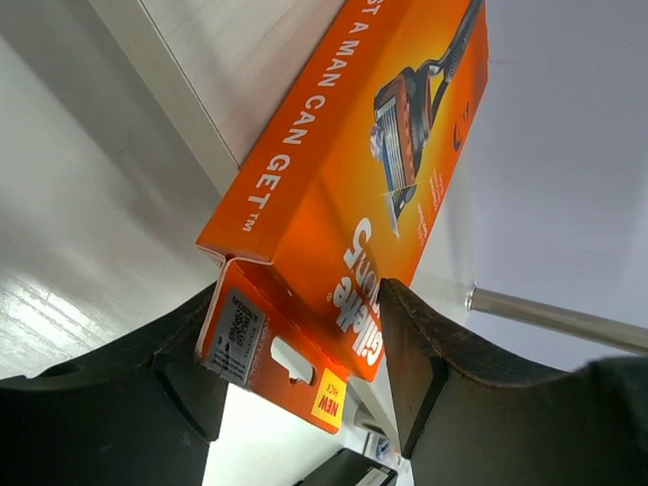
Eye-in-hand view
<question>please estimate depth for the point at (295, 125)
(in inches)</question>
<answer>4.7 in or so.</answer>
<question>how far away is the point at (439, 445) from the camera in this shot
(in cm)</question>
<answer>Around 7.8 cm.</answer>
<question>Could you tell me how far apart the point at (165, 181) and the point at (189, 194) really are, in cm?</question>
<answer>1.4 cm or so.</answer>
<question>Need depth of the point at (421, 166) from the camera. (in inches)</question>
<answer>The depth is 6.7 in.</answer>
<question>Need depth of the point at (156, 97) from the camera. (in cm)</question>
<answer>Roughly 10.6 cm from the viewpoint.</answer>
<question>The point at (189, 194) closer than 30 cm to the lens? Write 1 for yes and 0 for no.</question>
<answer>1</answer>
